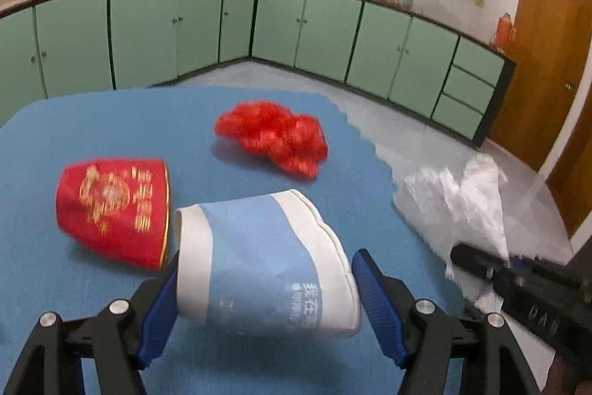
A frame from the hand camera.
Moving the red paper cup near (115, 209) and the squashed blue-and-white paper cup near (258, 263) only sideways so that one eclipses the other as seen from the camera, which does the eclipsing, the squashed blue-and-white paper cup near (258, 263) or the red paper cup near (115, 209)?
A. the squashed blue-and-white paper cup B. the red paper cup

A

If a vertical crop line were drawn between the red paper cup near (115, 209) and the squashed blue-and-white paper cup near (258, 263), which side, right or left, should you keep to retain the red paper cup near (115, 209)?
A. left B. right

A

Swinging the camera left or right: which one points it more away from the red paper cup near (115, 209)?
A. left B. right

B

